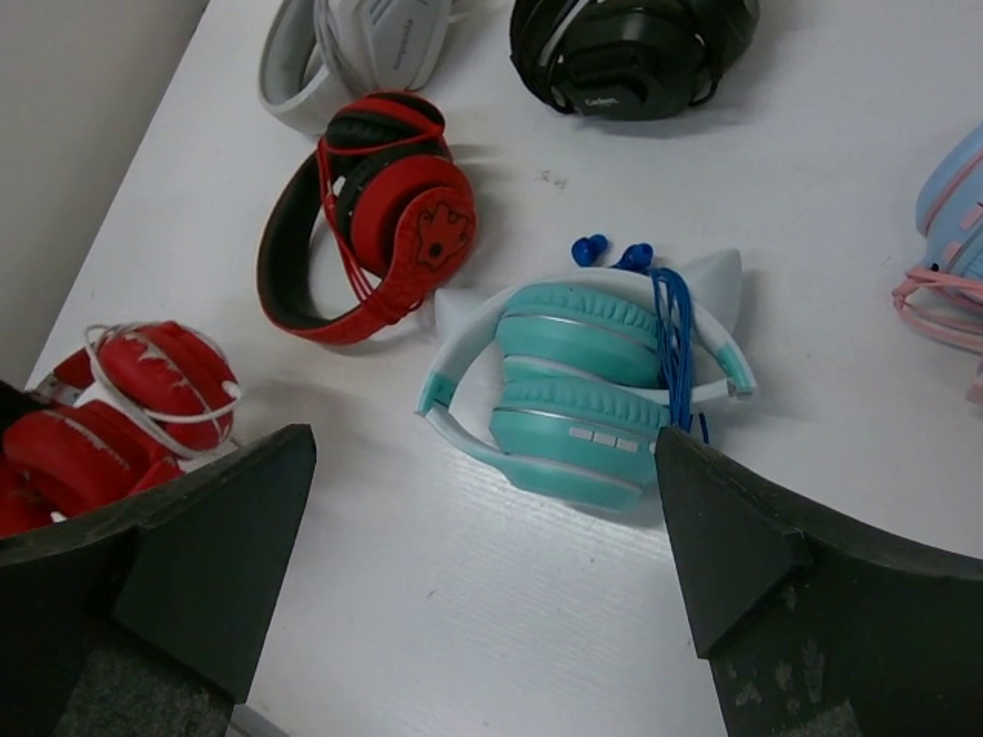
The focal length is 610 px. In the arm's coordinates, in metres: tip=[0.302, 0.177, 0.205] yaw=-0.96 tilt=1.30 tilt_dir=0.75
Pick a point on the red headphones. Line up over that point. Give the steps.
Red headphones: at (401, 215)
Where the gripper would land: (665, 531)
Error right in the picture ~ -0.116 m
Error up in the picture ~ 0.175 m
Picture right, in the arm's axes = (cos(yaw), sin(yaw)) = (cos(-0.96), sin(-0.96)) = (0.574, -0.819)
Picture up, in the arm's axes = (-sin(yaw), cos(yaw)) = (0.819, 0.574)
Move = error right * picture right + error up * picture up = -0.116 * (0.574, -0.819) + 0.175 * (0.819, 0.574) = (0.077, 0.195) m
New position = tip + move = (0.302, 0.177) + (0.077, 0.195) = (0.379, 0.372) m
Distance to move = sqrt(0.077**2 + 0.195**2) = 0.210 m
Lined up to begin with (within 0.02 m)? 0.210 >= 0.02, so no
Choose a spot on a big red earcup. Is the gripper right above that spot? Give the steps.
Big red earcup: at (83, 456)
Where the gripper would land: (665, 531)
Error right in the picture ~ -0.256 m
Error up in the picture ~ 0.032 m
Picture right, in the arm's axes = (cos(yaw), sin(yaw)) = (cos(-0.96), sin(-0.96)) = (0.574, -0.819)
Picture up, in the arm's axes = (-sin(yaw), cos(yaw)) = (0.819, 0.574)
Move = error right * picture right + error up * picture up = -0.256 * (0.574, -0.819) + 0.032 * (0.819, 0.574) = (-0.121, 0.228) m
New position = tip + move = (0.302, 0.177) + (-0.121, 0.228) = (0.181, 0.405) m
Distance to move = sqrt((-0.121)**2 + 0.228**2) = 0.258 m
Lined up (within 0.02 m)? 0.258 >= 0.02, so no
